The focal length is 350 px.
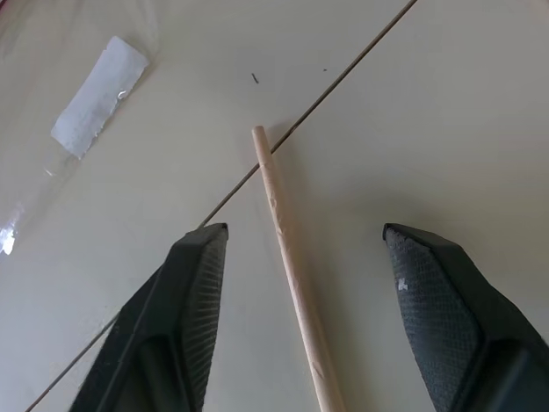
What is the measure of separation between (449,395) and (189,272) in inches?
2.27

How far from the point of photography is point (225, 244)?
0.381ft

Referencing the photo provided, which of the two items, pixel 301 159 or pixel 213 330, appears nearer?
pixel 213 330

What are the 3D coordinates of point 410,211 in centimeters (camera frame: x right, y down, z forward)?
(4.1, 0.2, 10.6)

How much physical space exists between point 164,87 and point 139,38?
0.03 meters

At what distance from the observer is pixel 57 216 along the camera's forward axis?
0.15m

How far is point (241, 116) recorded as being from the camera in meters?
0.13

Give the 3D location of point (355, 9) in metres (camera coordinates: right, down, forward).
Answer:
(0.028, -0.069, 0.122)

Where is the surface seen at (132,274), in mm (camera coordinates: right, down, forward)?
(-56, 27, 137)

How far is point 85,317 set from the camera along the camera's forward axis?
5.60 inches

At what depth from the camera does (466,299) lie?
64 mm

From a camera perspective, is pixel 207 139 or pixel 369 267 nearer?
pixel 369 267

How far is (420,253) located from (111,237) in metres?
0.12

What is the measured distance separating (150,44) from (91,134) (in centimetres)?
4.7

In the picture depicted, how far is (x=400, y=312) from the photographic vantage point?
0.334 feet

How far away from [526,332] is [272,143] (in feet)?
0.30

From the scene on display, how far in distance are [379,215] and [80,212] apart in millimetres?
123

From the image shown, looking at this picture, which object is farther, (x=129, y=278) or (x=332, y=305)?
(x=129, y=278)

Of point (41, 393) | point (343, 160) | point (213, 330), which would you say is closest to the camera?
point (213, 330)

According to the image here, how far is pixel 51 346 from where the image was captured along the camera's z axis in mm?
147

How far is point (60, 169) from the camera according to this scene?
0.15 meters

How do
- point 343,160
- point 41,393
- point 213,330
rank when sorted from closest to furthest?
1. point 213,330
2. point 343,160
3. point 41,393

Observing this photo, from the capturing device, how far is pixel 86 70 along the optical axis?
6.11 inches
